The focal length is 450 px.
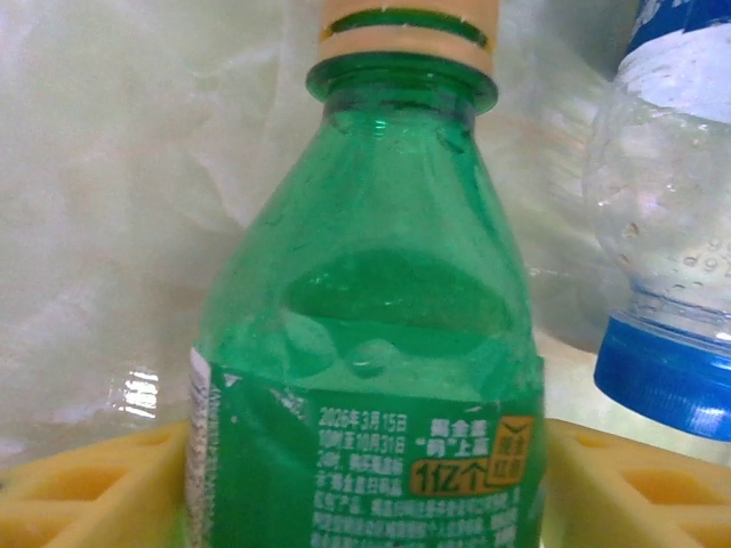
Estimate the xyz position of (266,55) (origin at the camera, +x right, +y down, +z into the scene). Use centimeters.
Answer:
(-2.2, -4.9, 10.1)

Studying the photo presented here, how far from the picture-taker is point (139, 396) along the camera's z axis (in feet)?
0.338

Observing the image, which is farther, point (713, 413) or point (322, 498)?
point (713, 413)

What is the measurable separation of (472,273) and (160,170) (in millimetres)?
74

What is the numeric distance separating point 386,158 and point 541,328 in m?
0.069

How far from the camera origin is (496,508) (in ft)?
0.211

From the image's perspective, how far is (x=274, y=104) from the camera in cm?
10.2

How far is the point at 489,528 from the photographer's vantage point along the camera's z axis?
0.064 m

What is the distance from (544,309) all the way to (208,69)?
0.099m

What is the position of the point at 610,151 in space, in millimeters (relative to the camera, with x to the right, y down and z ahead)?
(56, -28, 102)

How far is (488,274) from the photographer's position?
2.62 inches

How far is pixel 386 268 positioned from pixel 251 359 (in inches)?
0.91

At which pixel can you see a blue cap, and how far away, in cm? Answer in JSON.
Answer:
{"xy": [668, 377], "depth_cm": 8.9}

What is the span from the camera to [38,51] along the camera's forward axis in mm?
95

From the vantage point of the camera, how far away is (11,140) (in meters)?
0.095

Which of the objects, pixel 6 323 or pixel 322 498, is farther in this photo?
pixel 6 323

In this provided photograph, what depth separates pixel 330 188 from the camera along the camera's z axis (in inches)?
2.80
